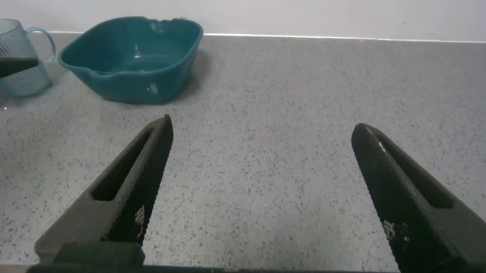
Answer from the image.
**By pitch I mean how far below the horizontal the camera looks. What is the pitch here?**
45°

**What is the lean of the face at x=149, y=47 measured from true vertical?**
24°

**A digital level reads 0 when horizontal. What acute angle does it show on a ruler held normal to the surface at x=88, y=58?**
12°

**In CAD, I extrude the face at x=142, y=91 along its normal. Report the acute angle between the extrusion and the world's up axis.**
68°

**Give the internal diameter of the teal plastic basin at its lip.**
21.5cm

